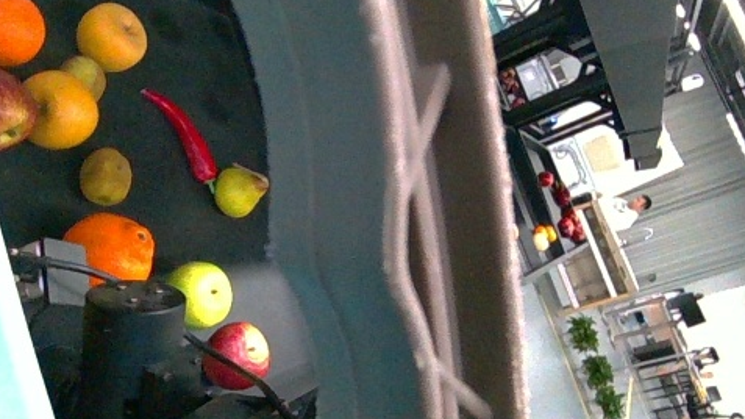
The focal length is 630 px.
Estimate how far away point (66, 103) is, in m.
0.625
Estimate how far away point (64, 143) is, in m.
0.643
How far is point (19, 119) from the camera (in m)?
0.577
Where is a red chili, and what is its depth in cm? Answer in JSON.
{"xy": [185, 136], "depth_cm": 86.5}
